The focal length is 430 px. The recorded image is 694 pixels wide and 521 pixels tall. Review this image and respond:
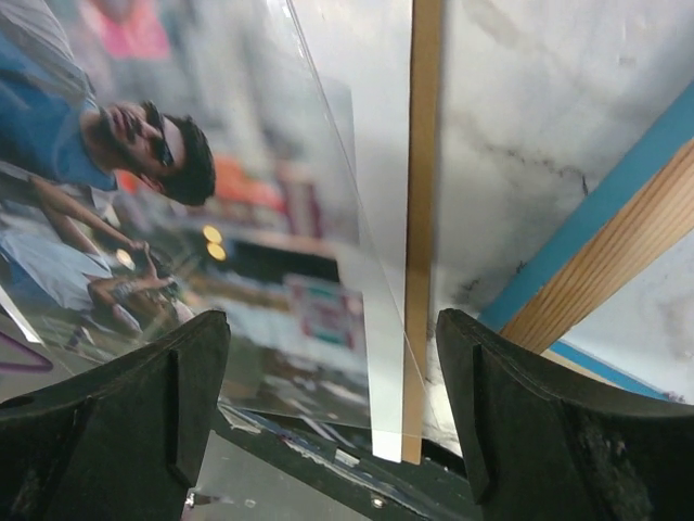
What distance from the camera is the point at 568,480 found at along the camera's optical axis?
63 millimetres

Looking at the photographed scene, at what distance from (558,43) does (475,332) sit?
0.238 feet

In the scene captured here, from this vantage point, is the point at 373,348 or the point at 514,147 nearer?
the point at 514,147

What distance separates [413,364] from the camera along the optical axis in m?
0.180

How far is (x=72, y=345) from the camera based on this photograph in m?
0.309

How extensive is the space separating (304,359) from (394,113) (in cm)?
13.2

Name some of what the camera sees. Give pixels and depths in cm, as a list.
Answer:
- thin brown strip [423, 217]: 13.5 cm

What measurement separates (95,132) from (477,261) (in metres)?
0.151

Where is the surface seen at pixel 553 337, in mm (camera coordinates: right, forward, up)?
(69, 143, -25)

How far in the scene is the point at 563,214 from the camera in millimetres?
121

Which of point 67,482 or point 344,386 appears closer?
point 67,482

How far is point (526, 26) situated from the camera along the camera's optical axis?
3.80 inches

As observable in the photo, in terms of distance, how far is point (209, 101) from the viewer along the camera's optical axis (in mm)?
135

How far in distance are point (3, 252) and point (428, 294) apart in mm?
259

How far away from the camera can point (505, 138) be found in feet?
0.374

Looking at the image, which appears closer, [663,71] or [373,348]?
[663,71]

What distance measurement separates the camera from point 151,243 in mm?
195

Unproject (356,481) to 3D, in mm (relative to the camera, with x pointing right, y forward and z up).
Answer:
(4, 290, -150)
